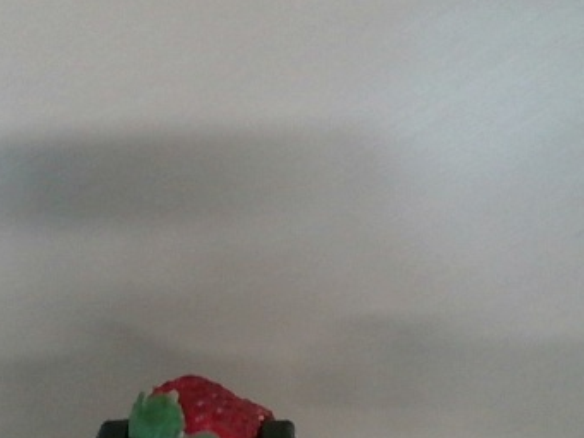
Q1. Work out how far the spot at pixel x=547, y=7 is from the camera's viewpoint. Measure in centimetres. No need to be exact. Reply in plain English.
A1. The spot at pixel x=547, y=7 lies at roughly 21 centimetres from the camera.

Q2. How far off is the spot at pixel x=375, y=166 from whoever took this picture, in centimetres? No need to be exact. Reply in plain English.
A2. The spot at pixel x=375, y=166 appears at a camera distance of 22 centimetres.

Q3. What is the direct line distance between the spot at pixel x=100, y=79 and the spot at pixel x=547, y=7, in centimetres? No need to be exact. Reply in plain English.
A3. The estimated distance from the spot at pixel x=547, y=7 to the spot at pixel x=100, y=79 is 14 centimetres.

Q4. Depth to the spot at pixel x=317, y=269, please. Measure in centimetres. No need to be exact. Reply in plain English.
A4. The spot at pixel x=317, y=269 sits 22 centimetres from the camera.

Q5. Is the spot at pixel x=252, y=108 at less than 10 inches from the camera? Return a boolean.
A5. True

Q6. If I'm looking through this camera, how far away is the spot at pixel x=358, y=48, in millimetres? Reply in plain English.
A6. Measured from the camera, the spot at pixel x=358, y=48 is 212 millimetres away.

